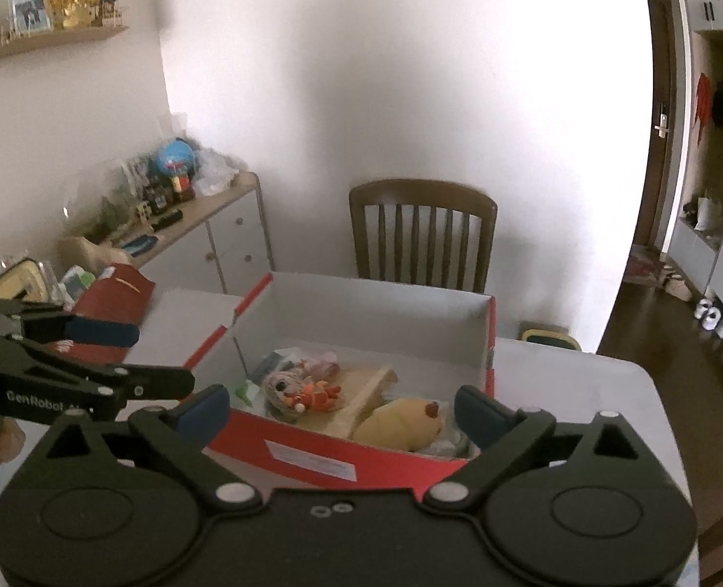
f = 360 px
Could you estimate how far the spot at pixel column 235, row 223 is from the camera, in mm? About 1093 millimeters from the camera.
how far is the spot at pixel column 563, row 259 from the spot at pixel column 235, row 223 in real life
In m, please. 1.082 meters
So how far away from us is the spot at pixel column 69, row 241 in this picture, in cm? Estimated at 70.2 centimeters.
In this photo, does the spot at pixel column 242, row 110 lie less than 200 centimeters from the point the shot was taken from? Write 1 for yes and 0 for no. 1
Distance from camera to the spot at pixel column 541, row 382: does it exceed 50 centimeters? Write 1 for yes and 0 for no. 0
